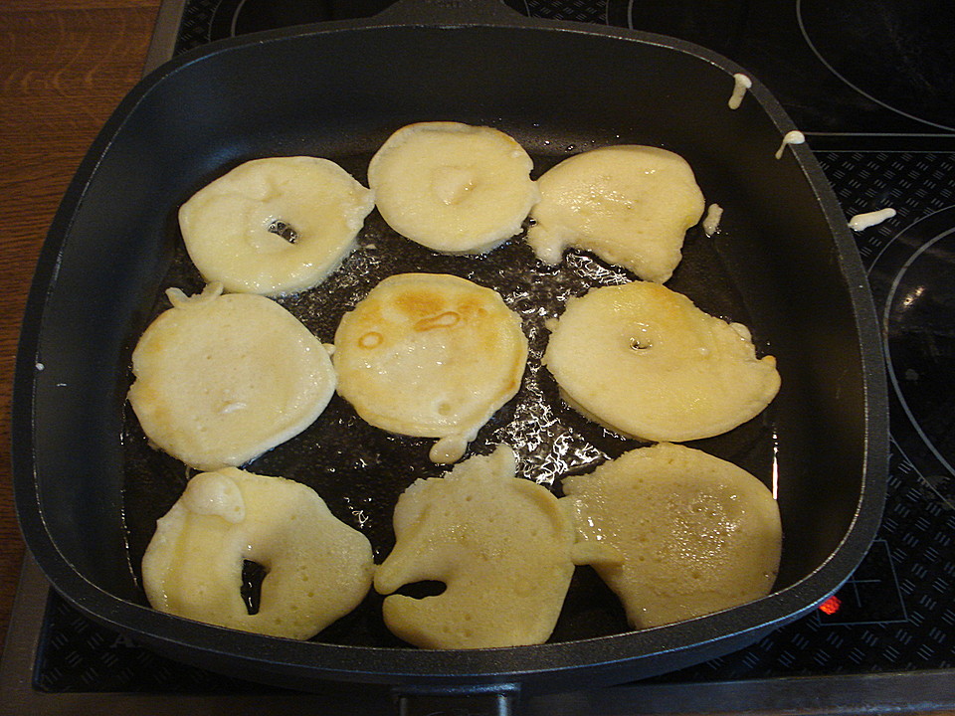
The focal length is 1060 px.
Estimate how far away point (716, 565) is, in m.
0.368
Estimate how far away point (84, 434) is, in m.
0.387
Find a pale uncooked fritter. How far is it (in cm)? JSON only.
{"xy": [657, 365], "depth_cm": 40.8}
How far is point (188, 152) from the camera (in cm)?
44.8
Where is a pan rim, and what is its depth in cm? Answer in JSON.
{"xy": [435, 659], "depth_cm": 29.8}
